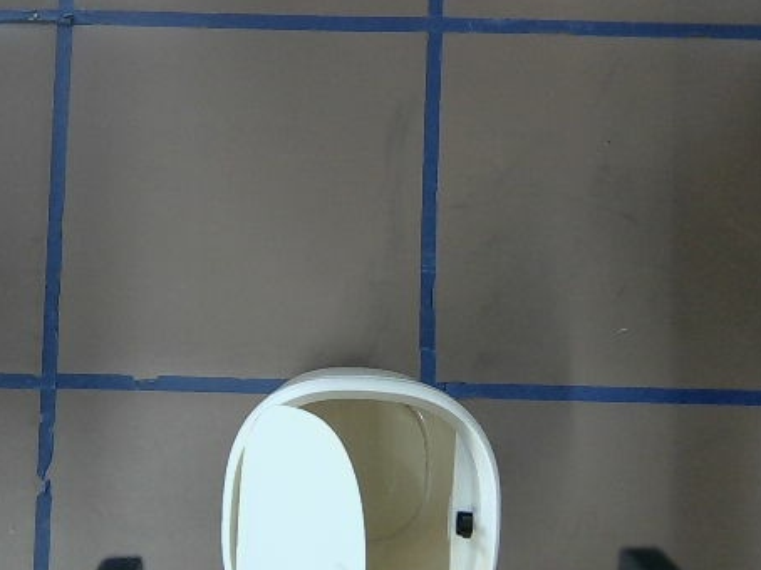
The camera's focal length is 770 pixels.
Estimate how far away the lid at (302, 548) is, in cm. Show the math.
Physical size ≈ 6.1 cm
Edge pixels: (237, 548), (364, 548)
Size in the image = 364 - 237 = 127 px
Distance = focal length * physical size / size in the image = 770 * 6.1 / 127 = 37.0 cm
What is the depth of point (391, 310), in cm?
50.0
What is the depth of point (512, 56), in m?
0.502
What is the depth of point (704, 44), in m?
0.502
